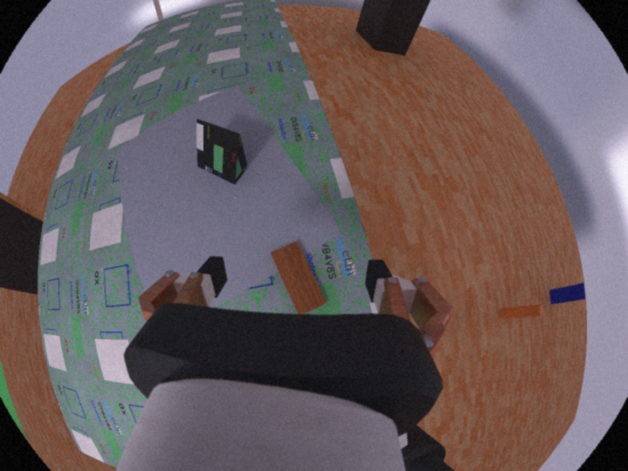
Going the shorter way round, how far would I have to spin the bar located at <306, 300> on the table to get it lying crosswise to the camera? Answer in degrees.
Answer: approx. 65 deg
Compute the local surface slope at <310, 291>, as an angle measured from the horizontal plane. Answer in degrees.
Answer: approx. 0 deg
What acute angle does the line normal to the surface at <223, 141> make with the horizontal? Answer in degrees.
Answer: approx. 25 deg
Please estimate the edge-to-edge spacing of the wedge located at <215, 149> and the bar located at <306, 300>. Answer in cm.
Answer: approx. 10 cm
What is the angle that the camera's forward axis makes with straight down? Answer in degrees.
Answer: approx. 18 deg
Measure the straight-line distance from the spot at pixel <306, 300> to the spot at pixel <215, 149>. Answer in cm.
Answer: approx. 20 cm
